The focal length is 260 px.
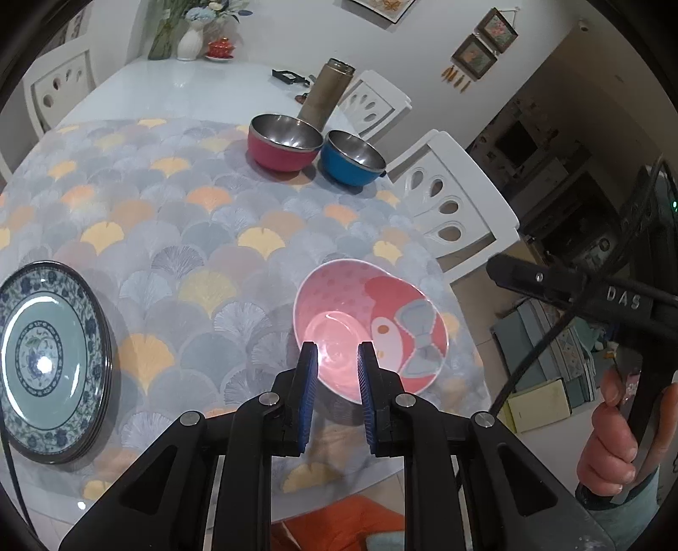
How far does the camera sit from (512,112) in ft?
8.113

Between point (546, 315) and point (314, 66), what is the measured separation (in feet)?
6.439

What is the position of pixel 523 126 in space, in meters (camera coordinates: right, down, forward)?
(2.880, -2.410, 2.665)

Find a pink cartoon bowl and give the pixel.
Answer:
(363, 321)

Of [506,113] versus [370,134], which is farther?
[506,113]

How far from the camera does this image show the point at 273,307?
0.844ft

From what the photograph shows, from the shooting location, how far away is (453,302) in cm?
40.5

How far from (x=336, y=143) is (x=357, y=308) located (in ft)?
1.049

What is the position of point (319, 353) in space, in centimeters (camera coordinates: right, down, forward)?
(-1.6, 6.9, 25.0)

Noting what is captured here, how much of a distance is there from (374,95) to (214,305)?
87.0cm

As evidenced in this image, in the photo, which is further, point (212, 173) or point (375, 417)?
point (212, 173)

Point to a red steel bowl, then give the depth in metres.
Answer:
(283, 146), 0.314 metres

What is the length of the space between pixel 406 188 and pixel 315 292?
18.82 inches

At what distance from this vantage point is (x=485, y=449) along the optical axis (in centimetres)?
5.2

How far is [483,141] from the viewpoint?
2.923 m

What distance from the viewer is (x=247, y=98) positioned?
510mm

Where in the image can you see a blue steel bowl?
(353, 158)

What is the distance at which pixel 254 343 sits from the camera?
228 mm

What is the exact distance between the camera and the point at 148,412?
149mm

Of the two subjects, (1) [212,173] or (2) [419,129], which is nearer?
(1) [212,173]
